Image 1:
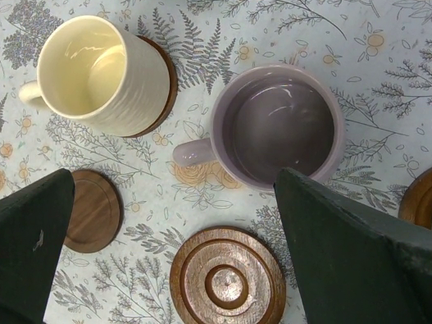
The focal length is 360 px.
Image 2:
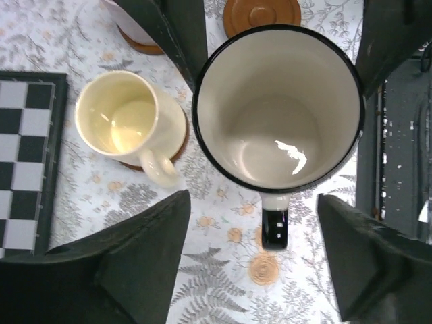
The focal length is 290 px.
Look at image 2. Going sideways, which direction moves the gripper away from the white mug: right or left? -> right
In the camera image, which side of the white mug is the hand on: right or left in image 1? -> right
